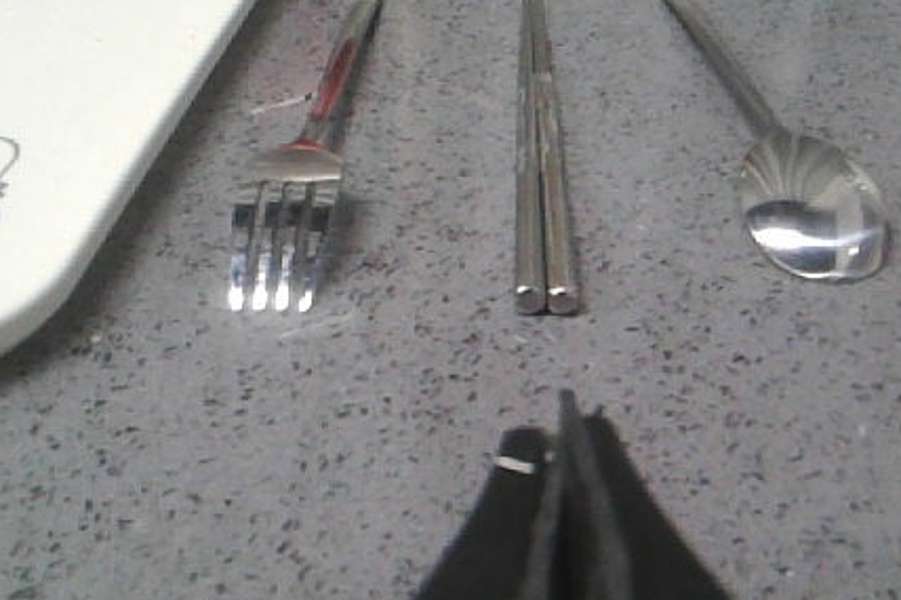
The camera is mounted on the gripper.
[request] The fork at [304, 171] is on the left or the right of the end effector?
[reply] Aligning the TCP with the fork at [304, 171] requires a shift to the left.
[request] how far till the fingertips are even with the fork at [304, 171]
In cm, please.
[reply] In the gripper's forward direction, the gap from the tips to the fork at [304, 171] measures 14 centimeters.
